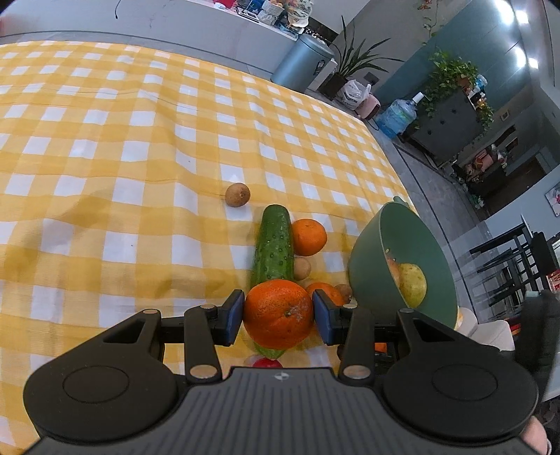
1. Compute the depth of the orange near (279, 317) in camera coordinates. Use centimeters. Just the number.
12.8
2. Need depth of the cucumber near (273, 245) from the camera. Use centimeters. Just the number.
24.6
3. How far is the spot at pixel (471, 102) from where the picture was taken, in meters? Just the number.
2.130
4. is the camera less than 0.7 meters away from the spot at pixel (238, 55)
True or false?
false
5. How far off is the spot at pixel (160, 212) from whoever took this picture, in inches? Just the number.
8.8
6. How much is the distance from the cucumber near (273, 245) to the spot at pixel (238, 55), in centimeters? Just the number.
164.6
